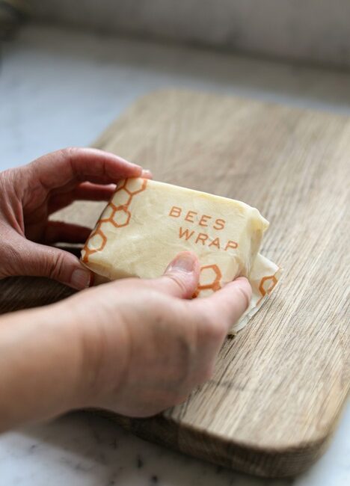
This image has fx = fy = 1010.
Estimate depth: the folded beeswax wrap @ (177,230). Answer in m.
about 0.626 metres
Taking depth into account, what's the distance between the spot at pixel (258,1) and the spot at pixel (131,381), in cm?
about 46.4 centimetres
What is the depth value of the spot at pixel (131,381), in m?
about 0.548 metres
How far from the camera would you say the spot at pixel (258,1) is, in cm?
about 89.7 centimetres
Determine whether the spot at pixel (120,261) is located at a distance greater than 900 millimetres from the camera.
no
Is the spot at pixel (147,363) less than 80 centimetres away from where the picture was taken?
yes
